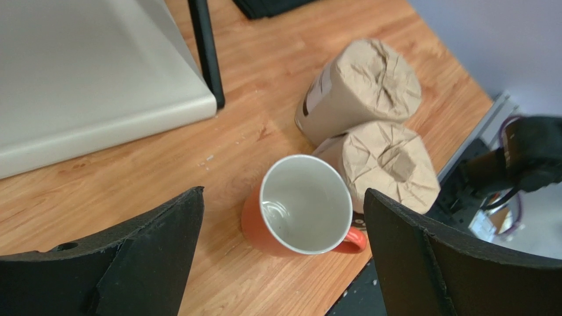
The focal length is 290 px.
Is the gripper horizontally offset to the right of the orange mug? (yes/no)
no
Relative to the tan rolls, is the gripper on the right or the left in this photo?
left
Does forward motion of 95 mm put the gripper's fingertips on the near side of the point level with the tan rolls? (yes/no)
yes
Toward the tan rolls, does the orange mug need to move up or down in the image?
up
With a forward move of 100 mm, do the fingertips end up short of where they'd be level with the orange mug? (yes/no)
no
